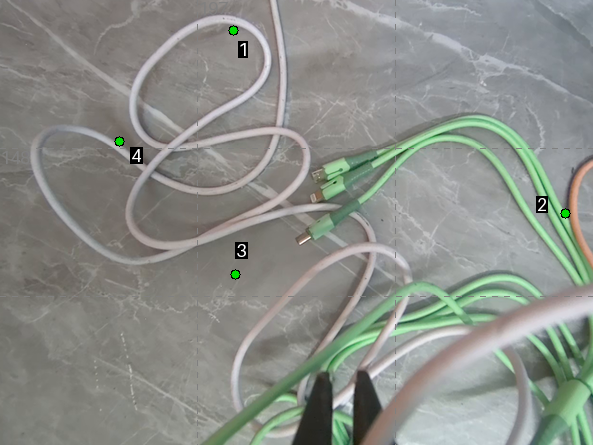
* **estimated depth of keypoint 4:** 0.215 metres
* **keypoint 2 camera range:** 0.152 metres
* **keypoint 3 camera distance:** 0.193 metres
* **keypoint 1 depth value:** 0.204 metres
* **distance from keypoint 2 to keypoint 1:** 0.218 metres
